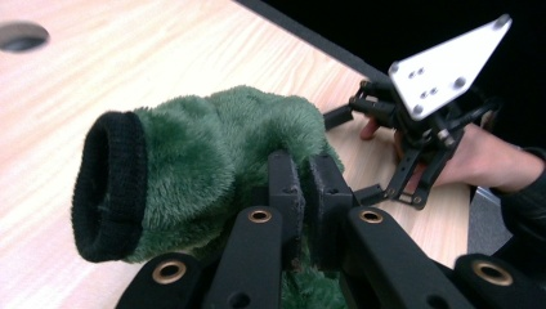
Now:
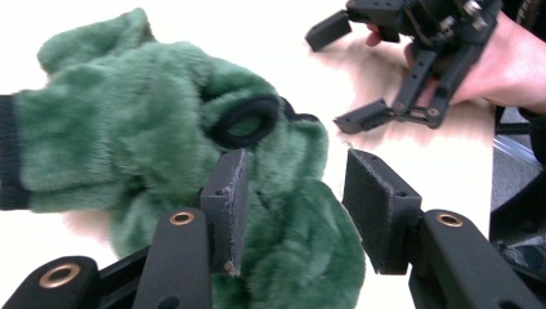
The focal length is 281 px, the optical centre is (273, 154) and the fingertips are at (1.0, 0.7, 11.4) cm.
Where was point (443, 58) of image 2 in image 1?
[426, 152]
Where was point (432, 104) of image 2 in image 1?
[416, 193]
